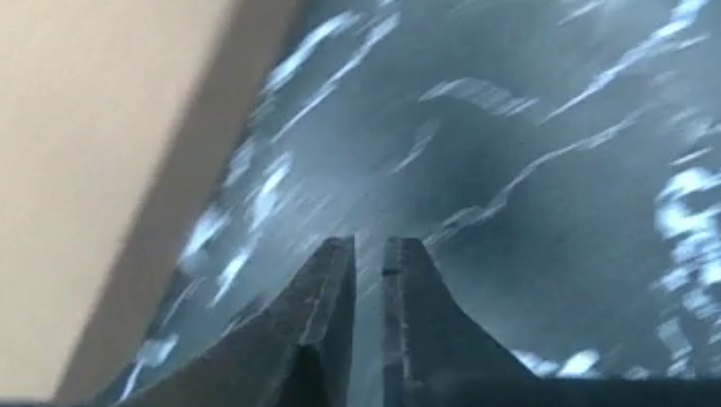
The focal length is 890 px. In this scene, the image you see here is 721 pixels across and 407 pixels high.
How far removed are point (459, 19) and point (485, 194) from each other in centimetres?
4.6

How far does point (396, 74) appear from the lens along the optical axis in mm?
229

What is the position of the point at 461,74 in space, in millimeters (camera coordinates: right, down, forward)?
(26, -34, 227)

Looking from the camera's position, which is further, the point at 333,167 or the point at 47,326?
the point at 333,167

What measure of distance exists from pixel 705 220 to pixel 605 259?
28 mm

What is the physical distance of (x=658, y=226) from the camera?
22.8cm

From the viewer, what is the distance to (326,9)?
0.749ft

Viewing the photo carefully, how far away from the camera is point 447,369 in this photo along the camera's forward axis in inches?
3.39

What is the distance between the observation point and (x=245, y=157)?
240 millimetres

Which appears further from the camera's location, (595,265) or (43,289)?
(595,265)

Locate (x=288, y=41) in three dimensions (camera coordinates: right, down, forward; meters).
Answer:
(-0.019, -0.043, 0.232)

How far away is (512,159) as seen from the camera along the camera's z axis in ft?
0.753

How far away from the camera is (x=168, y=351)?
10.05 inches

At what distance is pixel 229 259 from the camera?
0.810 feet

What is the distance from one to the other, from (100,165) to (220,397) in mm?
108

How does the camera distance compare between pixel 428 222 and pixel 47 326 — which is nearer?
pixel 47 326

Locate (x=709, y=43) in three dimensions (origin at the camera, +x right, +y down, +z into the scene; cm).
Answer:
(8.8, -4.0, 21.6)

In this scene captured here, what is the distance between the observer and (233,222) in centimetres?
24.4

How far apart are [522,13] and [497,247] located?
6.2 centimetres

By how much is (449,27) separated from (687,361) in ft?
0.359
